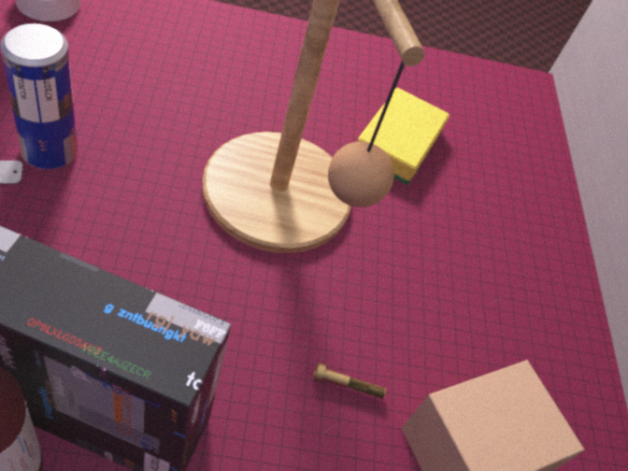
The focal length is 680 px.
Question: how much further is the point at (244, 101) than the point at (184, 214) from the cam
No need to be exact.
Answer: The gap is 11 centimeters.

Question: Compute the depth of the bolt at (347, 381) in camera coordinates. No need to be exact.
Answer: About 57 centimeters.

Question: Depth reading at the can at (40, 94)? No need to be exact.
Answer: Approximately 57 centimeters.

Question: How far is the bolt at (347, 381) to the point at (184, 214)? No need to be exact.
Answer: About 22 centimeters apart.

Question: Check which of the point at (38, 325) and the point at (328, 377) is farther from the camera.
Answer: Probably the point at (328, 377).

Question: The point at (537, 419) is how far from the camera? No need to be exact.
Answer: I'd estimate 52 centimeters.

